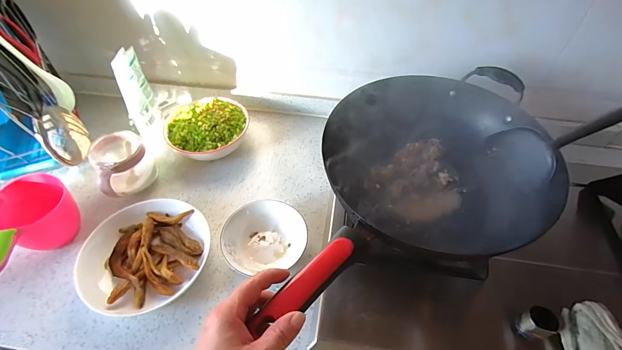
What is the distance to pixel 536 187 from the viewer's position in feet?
1.47

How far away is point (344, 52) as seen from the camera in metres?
0.65

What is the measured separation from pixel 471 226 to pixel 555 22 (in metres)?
0.39

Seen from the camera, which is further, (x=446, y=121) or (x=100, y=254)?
(x=446, y=121)

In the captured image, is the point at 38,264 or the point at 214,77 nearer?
the point at 38,264

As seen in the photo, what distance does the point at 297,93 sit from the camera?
0.75 metres

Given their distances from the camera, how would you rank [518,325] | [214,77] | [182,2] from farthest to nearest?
1. [214,77]
2. [182,2]
3. [518,325]

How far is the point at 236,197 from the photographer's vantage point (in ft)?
2.04

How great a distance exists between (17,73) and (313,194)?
1.881 feet

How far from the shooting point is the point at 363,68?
670 mm

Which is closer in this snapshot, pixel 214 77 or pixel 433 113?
pixel 433 113

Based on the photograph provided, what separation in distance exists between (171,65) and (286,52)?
0.29m

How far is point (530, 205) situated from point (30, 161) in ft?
2.90

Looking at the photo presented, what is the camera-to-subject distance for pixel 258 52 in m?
0.68

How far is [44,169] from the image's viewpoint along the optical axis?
637mm

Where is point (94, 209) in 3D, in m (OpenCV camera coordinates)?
(-0.414, 0.067, 0.612)

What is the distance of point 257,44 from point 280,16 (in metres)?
0.08

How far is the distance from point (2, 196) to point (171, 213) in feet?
0.84

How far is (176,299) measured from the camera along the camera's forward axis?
1.629 ft

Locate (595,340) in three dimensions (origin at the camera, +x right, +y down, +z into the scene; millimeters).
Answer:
(363, 211, 408)

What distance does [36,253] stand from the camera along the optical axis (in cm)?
55.4

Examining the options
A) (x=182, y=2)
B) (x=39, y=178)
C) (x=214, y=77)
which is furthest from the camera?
(x=214, y=77)

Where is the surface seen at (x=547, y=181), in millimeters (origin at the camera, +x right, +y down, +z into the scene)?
(323, 8, 437)
